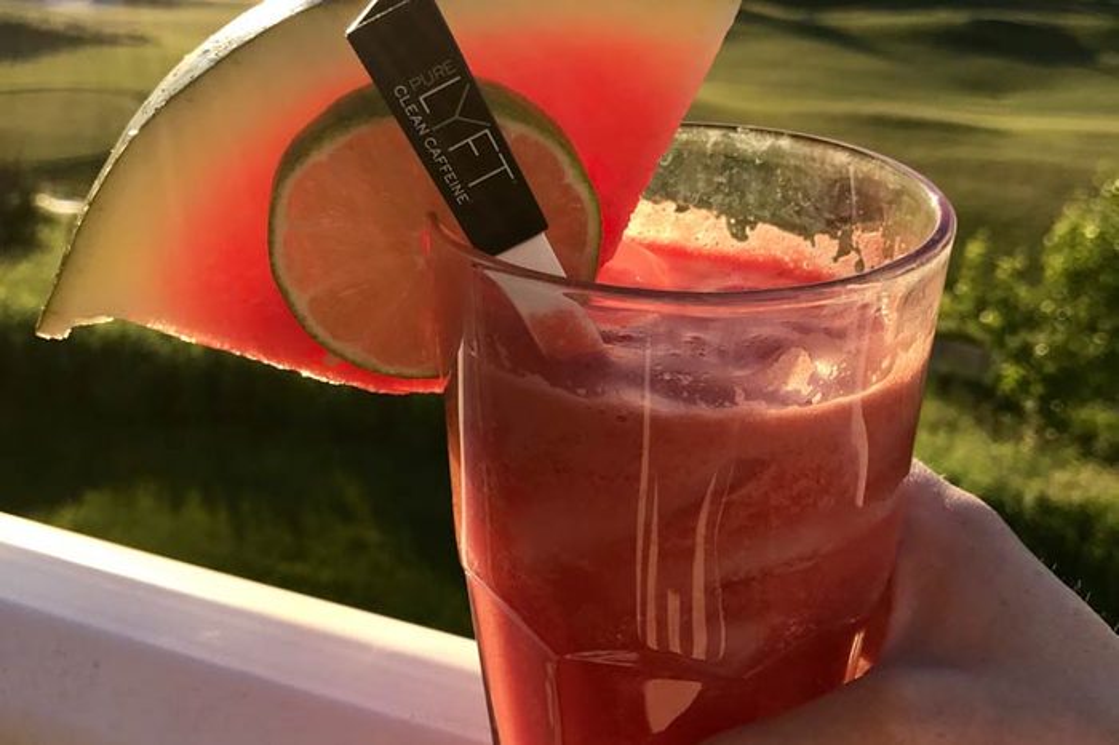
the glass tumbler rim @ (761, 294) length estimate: 8 cm
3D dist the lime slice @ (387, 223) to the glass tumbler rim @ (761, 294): 7 cm
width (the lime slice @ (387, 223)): 5 cm
